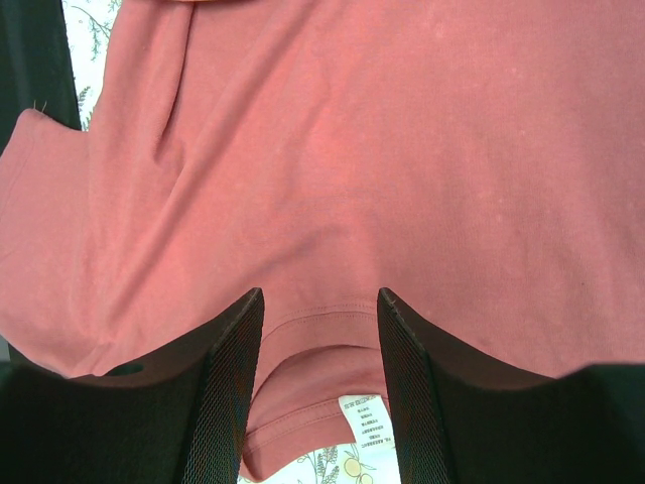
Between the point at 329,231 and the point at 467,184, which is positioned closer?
the point at 467,184

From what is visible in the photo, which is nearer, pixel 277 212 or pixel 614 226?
pixel 614 226

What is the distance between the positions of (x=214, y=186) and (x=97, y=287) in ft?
0.420

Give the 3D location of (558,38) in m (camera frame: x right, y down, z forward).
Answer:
(0.119, -0.105, 0.197)

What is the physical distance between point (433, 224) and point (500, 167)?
0.148ft

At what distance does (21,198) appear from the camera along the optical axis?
1.083ft

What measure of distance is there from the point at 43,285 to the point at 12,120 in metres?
0.145

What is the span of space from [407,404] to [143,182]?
0.856 feet

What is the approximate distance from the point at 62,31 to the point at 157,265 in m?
0.208

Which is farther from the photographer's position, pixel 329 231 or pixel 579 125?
pixel 329 231

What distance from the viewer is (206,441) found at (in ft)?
0.255

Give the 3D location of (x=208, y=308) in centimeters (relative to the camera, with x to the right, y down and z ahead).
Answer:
(-7.9, 4.2, 27.3)

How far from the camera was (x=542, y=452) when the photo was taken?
0.141ft

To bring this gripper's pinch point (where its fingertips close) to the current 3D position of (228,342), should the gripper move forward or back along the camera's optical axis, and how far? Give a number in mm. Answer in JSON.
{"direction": "back", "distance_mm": 54}

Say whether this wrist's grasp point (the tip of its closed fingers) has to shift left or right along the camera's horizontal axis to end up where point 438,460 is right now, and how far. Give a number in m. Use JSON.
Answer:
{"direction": "right", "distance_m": 0.022}

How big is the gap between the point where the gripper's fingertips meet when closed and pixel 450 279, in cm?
10.1

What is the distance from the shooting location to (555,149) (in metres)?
0.199

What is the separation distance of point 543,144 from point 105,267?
305 millimetres

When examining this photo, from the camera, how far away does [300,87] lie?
0.247 metres

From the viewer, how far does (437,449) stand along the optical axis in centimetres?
7.0

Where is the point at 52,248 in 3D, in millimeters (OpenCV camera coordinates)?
(-221, 2, 320)

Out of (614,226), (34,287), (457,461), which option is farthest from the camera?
(34,287)

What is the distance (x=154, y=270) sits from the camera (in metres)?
0.288

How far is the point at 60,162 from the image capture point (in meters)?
0.316

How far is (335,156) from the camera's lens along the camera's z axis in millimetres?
240

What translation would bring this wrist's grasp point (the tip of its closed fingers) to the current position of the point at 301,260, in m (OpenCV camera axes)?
(-0.012, -0.010, 0.100)

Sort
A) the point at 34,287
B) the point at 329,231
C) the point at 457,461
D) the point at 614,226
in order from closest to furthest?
the point at 457,461
the point at 614,226
the point at 329,231
the point at 34,287
